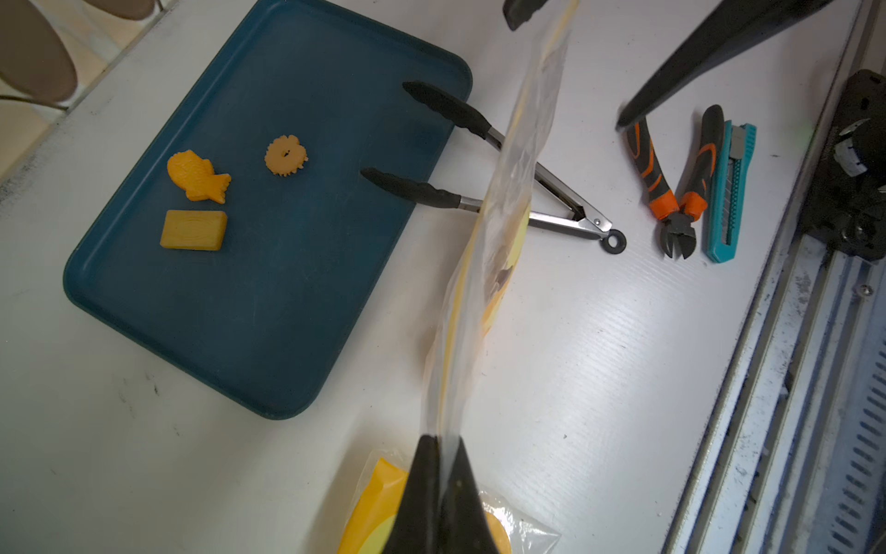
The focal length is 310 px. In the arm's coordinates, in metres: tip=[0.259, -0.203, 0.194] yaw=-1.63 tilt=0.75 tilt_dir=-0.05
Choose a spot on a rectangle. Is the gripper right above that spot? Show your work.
Rectangle: pixel (194, 231)
Spot straight below the gripper: (444, 400)
Gap right in the picture ~ -0.234 m
Gap up in the picture ~ 0.142 m
Picture right, in the arm's axes = (cos(yaw), sin(yaw)) = (cos(-1.63), sin(-1.63)) = (-0.059, -0.998)
Picture up, in the arm's axes = (-sin(yaw), cos(yaw)) = (0.998, -0.059)
Move = gap right * picture right + gap up * picture up = -0.234 * (-0.059, -0.998) + 0.142 * (0.998, -0.059) = (0.156, 0.225) m
New position = tip + move = (0.259, -0.203) + (0.156, 0.225) = (0.415, 0.022) m
Distance to move = sqrt(0.156**2 + 0.225**2) = 0.274 m
Lined up (within 0.02 m)? 0.274 >= 0.02, so no
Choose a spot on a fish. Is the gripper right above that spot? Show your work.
Fish: pixel (197, 176)
Spot straight below the gripper: (444, 400)
Gap right in the picture ~ -0.238 m
Gap up in the picture ~ 0.194 m
Picture right, in the arm's axes = (cos(yaw), sin(yaw)) = (cos(-1.63), sin(-1.63)) = (-0.059, -0.998)
Picture up, in the arm's axes = (-sin(yaw), cos(yaw)) = (0.998, -0.059)
Move = gap right * picture right + gap up * picture up = -0.238 * (-0.059, -0.998) + 0.194 * (0.998, -0.059) = (0.208, 0.226) m
New position = tip + move = (0.259, -0.203) + (0.208, 0.226) = (0.467, 0.023) m
Distance to move = sqrt(0.208**2 + 0.226**2) = 0.307 m
Lined up (within 0.02 m)? 0.307 >= 0.02, so no
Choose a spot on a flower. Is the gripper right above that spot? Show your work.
Flower: pixel (286, 155)
Spot straight below the gripper: (444, 400)
Gap right in the picture ~ -0.156 m
Gap up in the picture ~ 0.219 m
Picture right, in the arm's axes = (cos(yaw), sin(yaw)) = (cos(-1.63), sin(-1.63)) = (-0.059, -0.998)
Picture up, in the arm's axes = (-sin(yaw), cos(yaw)) = (0.998, -0.059)
Move = gap right * picture right + gap up * picture up = -0.156 * (-0.059, -0.998) + 0.219 * (0.998, -0.059) = (0.228, 0.143) m
New position = tip + move = (0.259, -0.203) + (0.228, 0.143) = (0.487, -0.060) m
Distance to move = sqrt(0.228**2 + 0.143**2) = 0.269 m
Lined up (within 0.02 m)? 0.269 >= 0.02, so no
